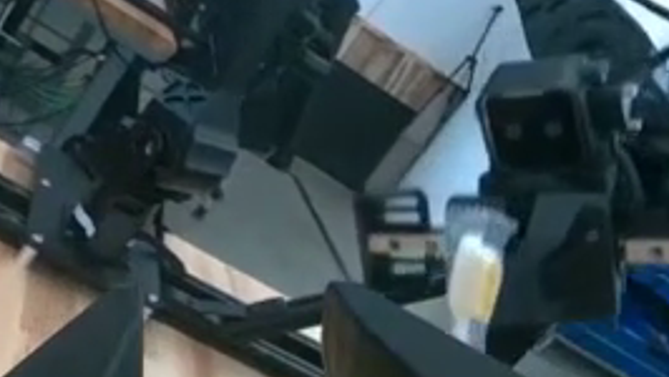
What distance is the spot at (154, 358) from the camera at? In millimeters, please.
622 millimeters
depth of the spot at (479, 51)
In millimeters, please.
5063 millimeters
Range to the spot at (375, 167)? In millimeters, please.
5257 millimeters
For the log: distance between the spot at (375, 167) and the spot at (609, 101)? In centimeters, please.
485.7 centimeters
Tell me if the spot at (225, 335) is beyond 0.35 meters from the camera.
Yes
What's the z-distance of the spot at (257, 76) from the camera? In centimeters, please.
62.7 centimeters
